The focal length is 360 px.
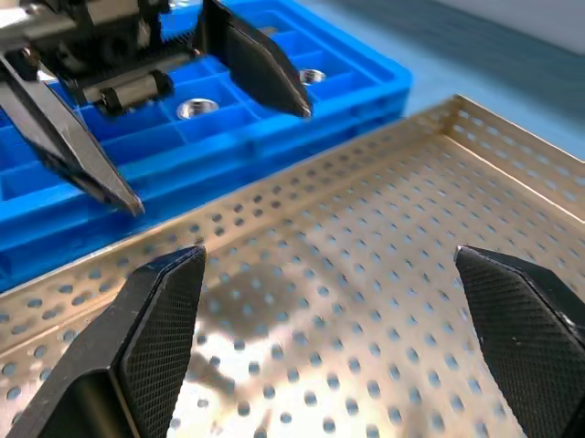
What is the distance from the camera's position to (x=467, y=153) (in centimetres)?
30.6

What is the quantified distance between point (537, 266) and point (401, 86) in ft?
0.745

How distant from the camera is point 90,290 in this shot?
0.194 m

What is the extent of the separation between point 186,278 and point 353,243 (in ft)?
0.554

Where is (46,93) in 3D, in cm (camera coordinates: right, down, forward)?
(-7.8, -4.1, 11.7)

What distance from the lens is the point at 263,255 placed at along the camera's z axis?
0.760ft

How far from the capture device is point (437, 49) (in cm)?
43.3

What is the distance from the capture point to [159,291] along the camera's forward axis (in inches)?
2.83

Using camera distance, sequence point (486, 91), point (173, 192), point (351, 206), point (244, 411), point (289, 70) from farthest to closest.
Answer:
1. point (486, 91)
2. point (351, 206)
3. point (173, 192)
4. point (244, 411)
5. point (289, 70)

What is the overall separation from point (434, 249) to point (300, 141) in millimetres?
117

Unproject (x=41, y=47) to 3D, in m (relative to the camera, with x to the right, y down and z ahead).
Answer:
(-0.084, -0.059, 0.123)

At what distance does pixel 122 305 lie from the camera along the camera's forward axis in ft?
0.223

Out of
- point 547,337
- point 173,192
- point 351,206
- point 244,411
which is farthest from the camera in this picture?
point 351,206

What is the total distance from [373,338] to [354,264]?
0.050 m

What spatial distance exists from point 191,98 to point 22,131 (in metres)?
0.199

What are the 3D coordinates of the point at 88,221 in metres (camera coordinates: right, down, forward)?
(-0.109, 0.002, 0.199)

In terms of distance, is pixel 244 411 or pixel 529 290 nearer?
pixel 529 290

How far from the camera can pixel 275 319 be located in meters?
0.204

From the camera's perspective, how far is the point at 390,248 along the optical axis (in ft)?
0.791

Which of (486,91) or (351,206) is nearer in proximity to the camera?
(351,206)

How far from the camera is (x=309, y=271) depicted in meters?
0.226

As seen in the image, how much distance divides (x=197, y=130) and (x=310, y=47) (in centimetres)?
15.8

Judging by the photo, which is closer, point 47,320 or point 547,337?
point 547,337
